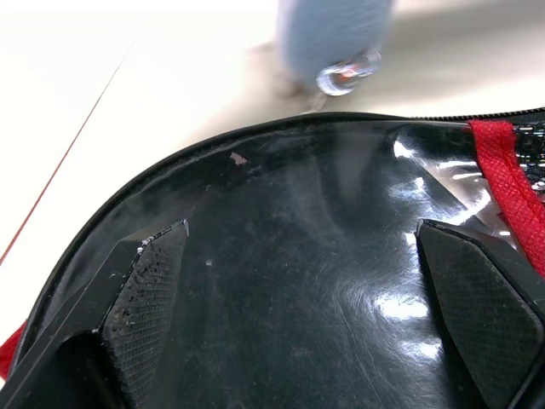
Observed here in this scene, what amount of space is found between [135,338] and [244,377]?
0.038 metres

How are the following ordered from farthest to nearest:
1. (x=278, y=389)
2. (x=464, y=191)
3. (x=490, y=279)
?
(x=464, y=191)
(x=278, y=389)
(x=490, y=279)

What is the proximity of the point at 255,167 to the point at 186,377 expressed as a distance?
7.3cm

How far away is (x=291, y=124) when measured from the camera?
12.9cm

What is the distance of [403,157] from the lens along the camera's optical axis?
11.8cm

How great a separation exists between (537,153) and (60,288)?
0.536ft

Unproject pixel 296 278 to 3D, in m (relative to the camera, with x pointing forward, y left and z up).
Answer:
(0.103, -0.008, -0.022)

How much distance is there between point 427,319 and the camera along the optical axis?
90 millimetres

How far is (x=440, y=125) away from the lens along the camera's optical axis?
0.117 m

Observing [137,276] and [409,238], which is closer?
[137,276]

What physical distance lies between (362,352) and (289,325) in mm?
21

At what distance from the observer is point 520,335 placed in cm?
6.0

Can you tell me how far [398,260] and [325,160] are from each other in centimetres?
4.4

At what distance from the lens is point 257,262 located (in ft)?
0.356

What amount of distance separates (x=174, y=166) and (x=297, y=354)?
79 mm

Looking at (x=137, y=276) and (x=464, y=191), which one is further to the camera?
(x=464, y=191)

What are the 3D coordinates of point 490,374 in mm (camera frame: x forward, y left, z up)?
(68, -46, -35)

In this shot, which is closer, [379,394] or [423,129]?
[379,394]

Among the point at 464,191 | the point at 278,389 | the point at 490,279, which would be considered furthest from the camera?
the point at 464,191

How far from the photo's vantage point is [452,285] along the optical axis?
0.083 meters

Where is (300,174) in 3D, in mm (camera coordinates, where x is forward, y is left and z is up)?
(124, -11, 12)

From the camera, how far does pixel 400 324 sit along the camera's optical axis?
0.298ft

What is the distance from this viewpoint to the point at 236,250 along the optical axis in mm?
112
